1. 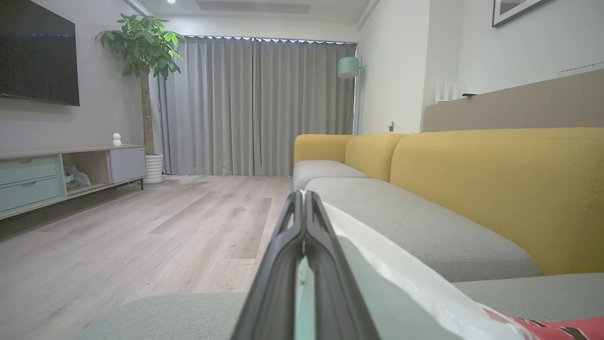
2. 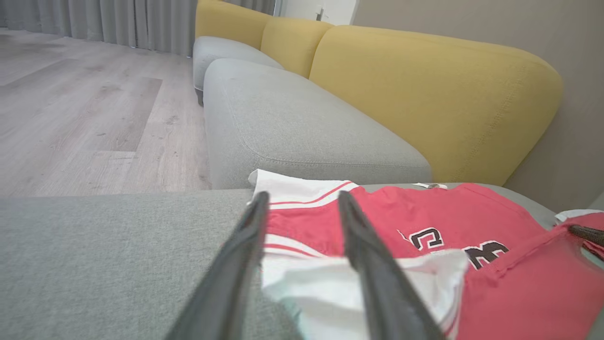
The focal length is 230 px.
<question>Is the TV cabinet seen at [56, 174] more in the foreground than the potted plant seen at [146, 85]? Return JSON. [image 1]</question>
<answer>{"value": true}</answer>
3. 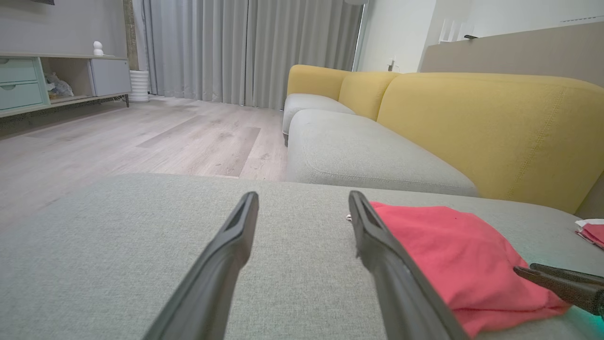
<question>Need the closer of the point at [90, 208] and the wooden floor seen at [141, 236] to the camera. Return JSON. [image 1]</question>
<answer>{"value": "wooden floor seen at [141, 236]"}</answer>
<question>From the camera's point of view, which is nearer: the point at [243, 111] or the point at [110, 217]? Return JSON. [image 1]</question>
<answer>{"value": "point at [110, 217]"}</answer>
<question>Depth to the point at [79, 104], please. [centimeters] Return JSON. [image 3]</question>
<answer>{"value_cm": 227}</answer>
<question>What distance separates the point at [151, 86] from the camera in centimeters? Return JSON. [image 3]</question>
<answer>{"value_cm": 325}</answer>
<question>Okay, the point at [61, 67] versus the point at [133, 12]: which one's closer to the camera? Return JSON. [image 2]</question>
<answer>{"value": "point at [61, 67]"}</answer>
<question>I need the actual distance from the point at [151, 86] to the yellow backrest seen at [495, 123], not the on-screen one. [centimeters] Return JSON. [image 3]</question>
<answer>{"value_cm": 392}</answer>
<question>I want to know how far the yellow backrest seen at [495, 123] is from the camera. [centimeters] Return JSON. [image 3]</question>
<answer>{"value_cm": 70}</answer>
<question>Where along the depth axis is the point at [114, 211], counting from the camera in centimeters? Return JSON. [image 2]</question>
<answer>{"value_cm": 20}</answer>
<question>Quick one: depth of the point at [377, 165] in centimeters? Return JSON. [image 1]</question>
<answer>{"value_cm": 175}</answer>
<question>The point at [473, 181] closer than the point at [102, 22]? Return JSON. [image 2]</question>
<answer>{"value": true}</answer>
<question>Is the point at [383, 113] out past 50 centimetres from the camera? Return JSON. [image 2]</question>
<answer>{"value": true}</answer>
